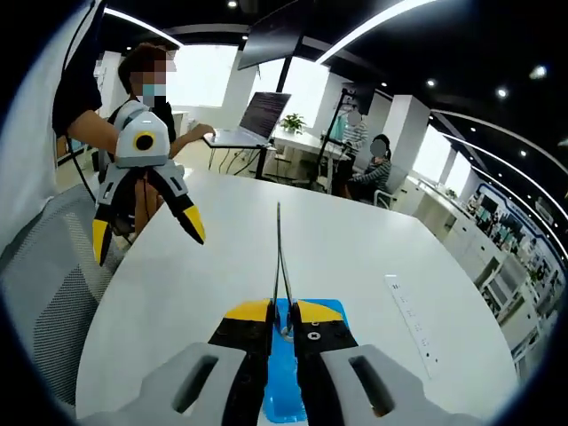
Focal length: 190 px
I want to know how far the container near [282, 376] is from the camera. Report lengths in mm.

approx. 177 millimetres

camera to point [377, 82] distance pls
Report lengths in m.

approx. 3.030 metres

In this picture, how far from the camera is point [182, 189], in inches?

approx. 8.6 inches

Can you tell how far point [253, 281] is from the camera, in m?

approx. 0.311 metres

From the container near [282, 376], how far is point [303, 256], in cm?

approx. 26.1 centimetres

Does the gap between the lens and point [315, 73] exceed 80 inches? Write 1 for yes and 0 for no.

1

